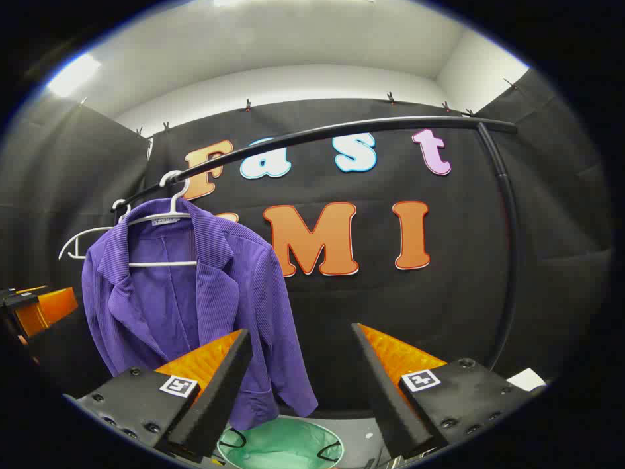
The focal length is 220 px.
Estimate the real-world distance between pixel (x=299, y=186) and pixel (x=450, y=122). (in centimeters) Answer: 74.8 cm
What's the distance to pixel (x=317, y=283) from the camera position? (in centimeters) Answer: 82.2 cm
which one is more distant pixel (x=299, y=186) or pixel (x=450, y=122) Answer: Pixel (x=299, y=186)
In this picture, how far from the camera is pixel (x=184, y=341)? (in centimeters) Answer: 33.7 cm
Tell me the distance from the viewpoint to pixel (x=296, y=172). (in centimeters) Answer: 89.7 cm
Depth to pixel (x=380, y=90), please. (in centimeters) Answer: 96.2 cm
What distance separates pixel (x=196, y=152) from the camera? (in centimeters) Answer: 95.9 cm
From pixel (x=296, y=172), how far is pixel (x=184, y=341)? (in centimeters) Answer: 82.6 cm
